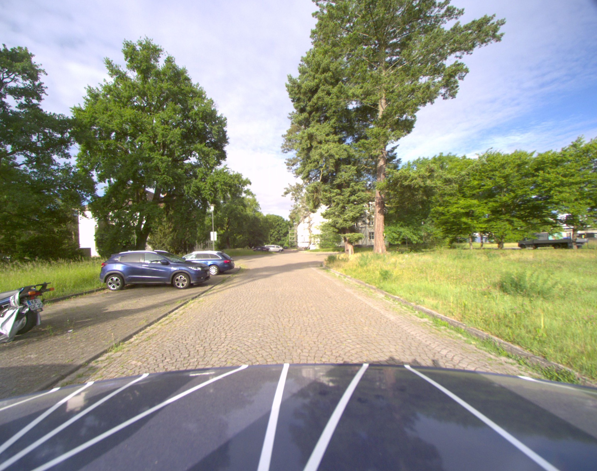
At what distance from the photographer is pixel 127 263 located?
9238 millimetres

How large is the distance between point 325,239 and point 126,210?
1417 inches

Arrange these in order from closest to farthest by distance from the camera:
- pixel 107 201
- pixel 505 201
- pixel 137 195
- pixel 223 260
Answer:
1. pixel 223 260
2. pixel 505 201
3. pixel 107 201
4. pixel 137 195

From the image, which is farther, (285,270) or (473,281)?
(285,270)

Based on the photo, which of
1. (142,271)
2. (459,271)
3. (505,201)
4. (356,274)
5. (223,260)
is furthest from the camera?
(505,201)

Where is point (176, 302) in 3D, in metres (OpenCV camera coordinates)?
(-4.07, 2.22, 7.47)

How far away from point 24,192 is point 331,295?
2205 cm

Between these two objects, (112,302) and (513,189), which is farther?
(513,189)

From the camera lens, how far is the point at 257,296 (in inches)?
305

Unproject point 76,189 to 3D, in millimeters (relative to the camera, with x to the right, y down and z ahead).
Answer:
(-16955, -3500, 17252)

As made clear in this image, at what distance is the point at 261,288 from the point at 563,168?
29877mm

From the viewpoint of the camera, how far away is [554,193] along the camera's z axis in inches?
844

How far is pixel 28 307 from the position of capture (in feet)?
13.6

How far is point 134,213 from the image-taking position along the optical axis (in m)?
25.0

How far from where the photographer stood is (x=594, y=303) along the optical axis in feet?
18.3

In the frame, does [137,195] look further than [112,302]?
Yes

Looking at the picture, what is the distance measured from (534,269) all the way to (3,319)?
16.0 metres

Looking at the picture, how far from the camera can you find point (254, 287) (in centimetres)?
954

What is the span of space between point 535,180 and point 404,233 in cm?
1371

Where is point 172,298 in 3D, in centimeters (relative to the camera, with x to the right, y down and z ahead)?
(-454, 225, 809)

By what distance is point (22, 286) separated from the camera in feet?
23.5

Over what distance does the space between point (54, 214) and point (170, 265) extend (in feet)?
73.1

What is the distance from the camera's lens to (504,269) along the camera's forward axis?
9556mm
